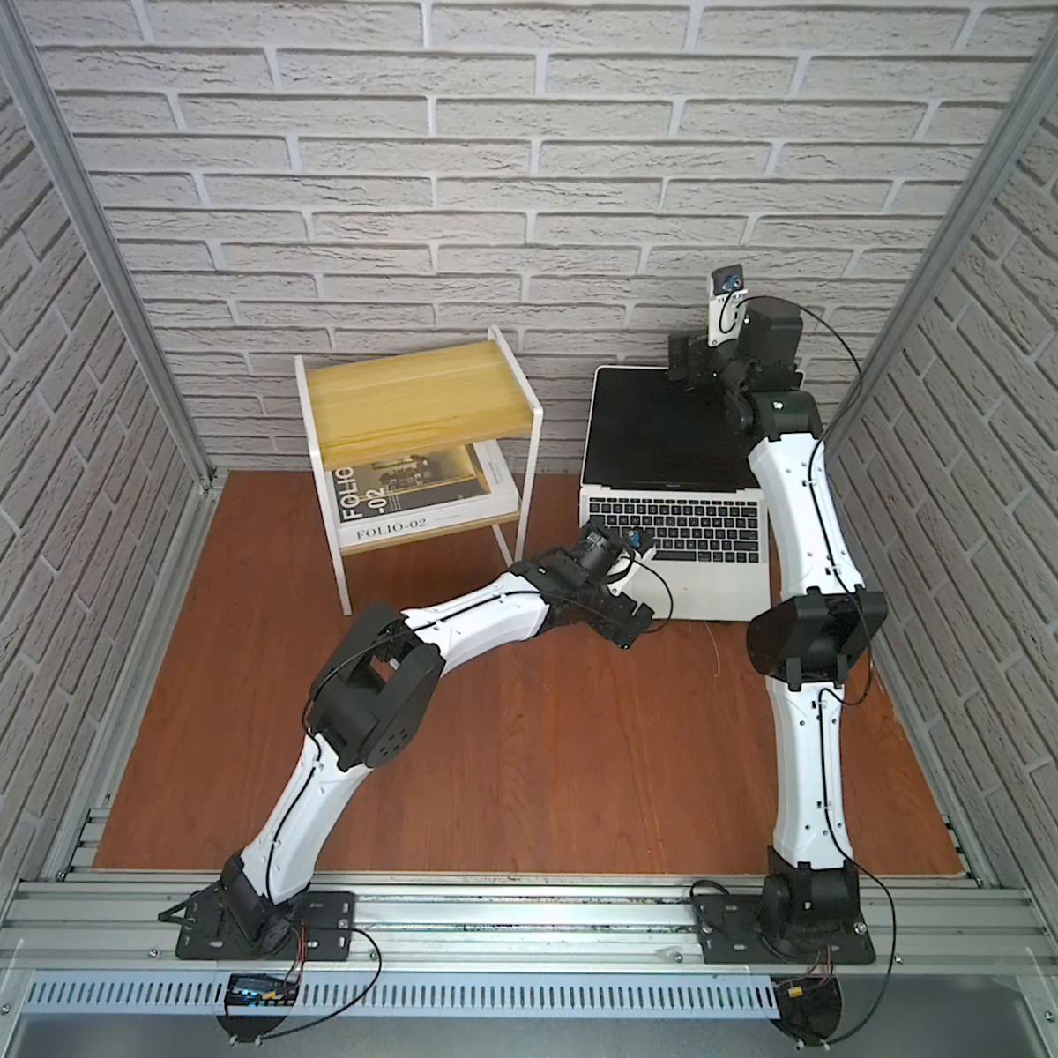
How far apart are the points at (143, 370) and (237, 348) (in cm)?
15.6
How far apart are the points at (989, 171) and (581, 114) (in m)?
0.533
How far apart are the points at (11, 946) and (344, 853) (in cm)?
38.5
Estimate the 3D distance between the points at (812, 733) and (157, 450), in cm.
106.8
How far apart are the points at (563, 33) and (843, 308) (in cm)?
58.8
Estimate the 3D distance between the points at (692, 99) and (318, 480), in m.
0.653
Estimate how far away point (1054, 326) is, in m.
0.744
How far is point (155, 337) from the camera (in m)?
1.029
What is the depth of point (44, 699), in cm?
82.1
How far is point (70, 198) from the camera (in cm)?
84.4
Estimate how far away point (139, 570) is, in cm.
105.5
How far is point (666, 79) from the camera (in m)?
0.763
